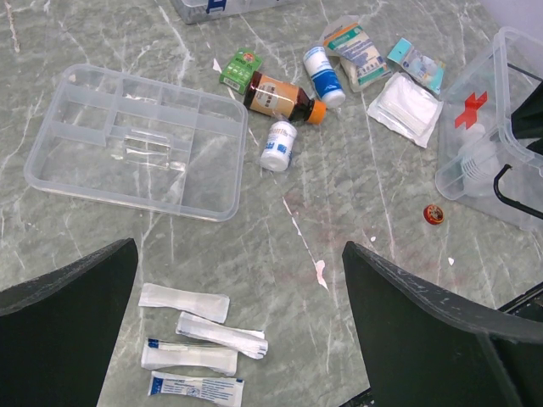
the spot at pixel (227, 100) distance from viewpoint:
45.6 centimeters.
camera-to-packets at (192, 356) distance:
31.9 centimeters.
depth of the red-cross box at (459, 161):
48.1 centimeters.
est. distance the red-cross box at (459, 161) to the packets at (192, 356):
39.9 centimeters.
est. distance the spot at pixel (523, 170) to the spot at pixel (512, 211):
10.2 centimeters.
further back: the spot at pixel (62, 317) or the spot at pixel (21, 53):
The spot at pixel (21, 53).
